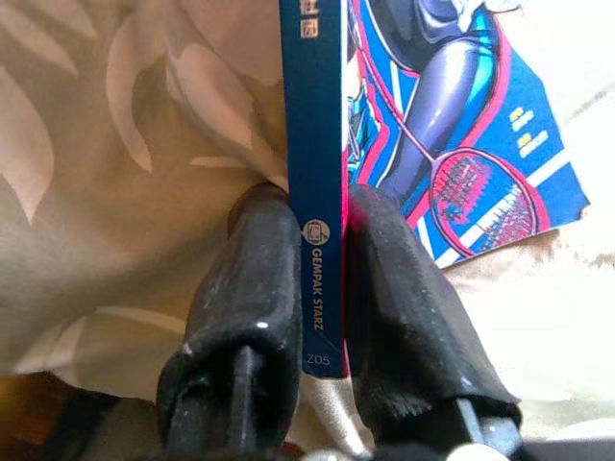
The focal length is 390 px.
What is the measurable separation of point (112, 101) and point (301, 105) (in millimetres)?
54

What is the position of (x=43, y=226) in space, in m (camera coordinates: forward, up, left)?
(0.096, 0.000, 0.065)

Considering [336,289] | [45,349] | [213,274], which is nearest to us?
[213,274]

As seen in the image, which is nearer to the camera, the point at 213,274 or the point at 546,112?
the point at 213,274

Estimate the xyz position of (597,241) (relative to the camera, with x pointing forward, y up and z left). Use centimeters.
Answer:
(14.9, -0.6, -11.5)

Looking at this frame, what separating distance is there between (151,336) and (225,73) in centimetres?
7.7

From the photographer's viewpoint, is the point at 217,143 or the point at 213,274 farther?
the point at 217,143

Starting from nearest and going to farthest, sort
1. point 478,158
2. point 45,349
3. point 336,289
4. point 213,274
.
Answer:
point 213,274 → point 336,289 → point 45,349 → point 478,158

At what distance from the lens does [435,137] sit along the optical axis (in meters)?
0.135

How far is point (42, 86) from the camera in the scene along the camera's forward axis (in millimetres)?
93

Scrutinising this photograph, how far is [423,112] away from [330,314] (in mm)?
82

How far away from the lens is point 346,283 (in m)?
0.083

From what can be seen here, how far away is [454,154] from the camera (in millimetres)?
140

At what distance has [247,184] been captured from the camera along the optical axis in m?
0.094

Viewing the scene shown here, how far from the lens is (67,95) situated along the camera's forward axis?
0.310 feet

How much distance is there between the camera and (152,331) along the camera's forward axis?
0.113m

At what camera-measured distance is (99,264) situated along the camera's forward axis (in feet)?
0.326

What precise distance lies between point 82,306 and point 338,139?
86mm

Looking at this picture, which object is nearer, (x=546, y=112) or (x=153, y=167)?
(x=153, y=167)

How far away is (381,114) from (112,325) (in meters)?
0.104

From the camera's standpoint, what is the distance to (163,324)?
11.2 centimetres

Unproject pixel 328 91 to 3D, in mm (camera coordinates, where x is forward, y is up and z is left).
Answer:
(69, 24, -4)

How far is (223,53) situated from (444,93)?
0.081 meters
